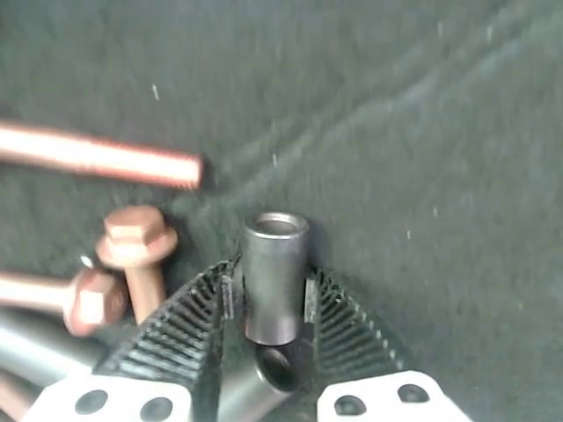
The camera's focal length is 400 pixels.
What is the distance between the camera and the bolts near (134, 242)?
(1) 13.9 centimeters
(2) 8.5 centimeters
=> 1
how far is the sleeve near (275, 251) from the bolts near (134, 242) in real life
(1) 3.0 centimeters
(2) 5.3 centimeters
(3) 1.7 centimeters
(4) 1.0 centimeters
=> 2
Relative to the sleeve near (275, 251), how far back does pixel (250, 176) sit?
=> 2.3 centimeters
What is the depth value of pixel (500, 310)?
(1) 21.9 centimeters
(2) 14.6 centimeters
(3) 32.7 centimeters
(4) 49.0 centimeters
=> 2
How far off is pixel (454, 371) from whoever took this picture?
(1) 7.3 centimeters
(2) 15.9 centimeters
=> 2
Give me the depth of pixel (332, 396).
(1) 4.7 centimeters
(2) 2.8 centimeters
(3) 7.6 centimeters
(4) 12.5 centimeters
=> 3
